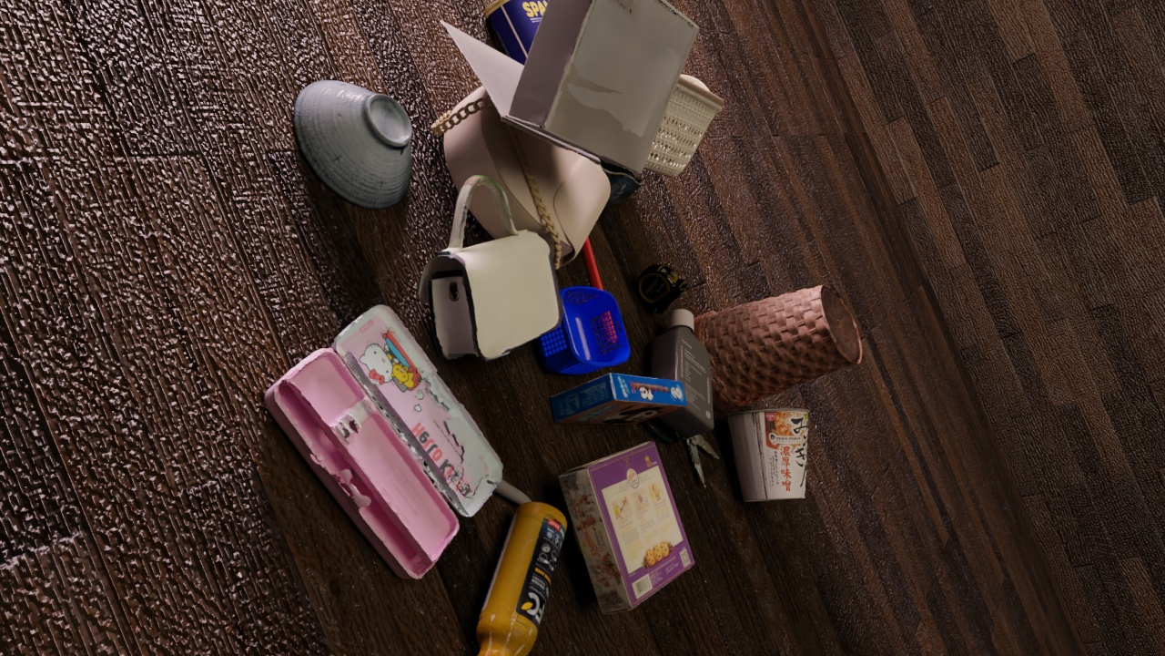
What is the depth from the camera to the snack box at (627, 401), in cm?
96.0
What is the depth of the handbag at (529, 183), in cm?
96.6
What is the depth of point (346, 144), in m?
0.78
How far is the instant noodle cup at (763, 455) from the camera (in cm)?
119.8
